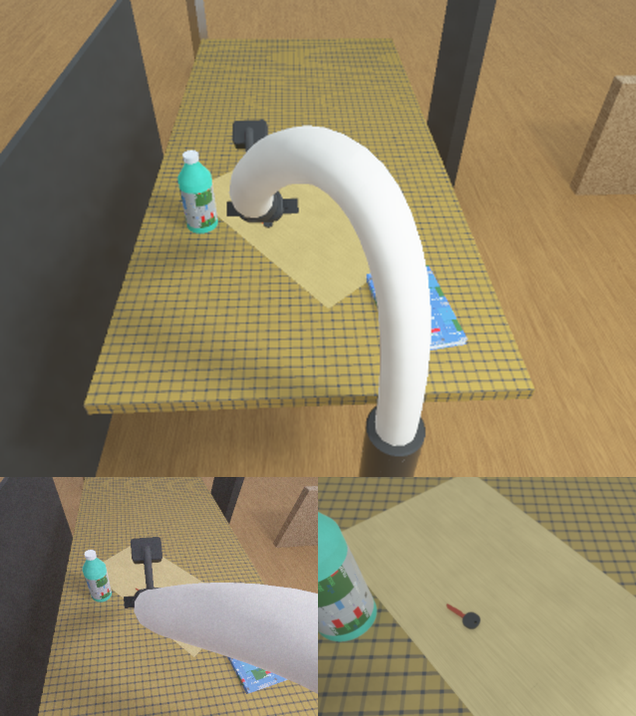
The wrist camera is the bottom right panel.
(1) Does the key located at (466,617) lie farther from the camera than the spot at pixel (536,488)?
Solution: No
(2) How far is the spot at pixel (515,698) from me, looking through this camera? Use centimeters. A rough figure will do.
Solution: About 32 cm from the camera.
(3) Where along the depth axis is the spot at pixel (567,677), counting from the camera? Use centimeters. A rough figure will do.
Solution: 33 cm from the camera.
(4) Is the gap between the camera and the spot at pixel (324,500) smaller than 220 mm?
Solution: No
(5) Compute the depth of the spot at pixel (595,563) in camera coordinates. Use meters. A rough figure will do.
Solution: I'd say 0.42 m.
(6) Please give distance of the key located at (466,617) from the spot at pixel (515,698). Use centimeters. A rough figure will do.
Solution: Just about 11 cm.
